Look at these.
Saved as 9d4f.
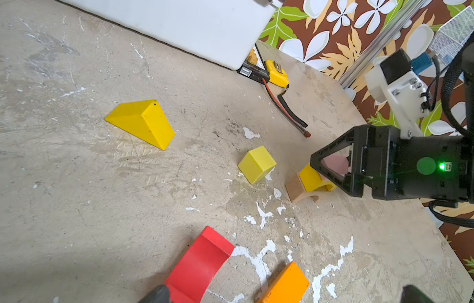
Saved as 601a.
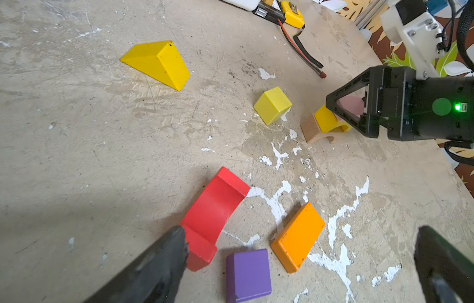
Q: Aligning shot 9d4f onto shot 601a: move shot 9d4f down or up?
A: up
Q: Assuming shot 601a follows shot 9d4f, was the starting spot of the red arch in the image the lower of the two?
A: yes
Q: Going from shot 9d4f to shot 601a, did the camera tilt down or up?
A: down
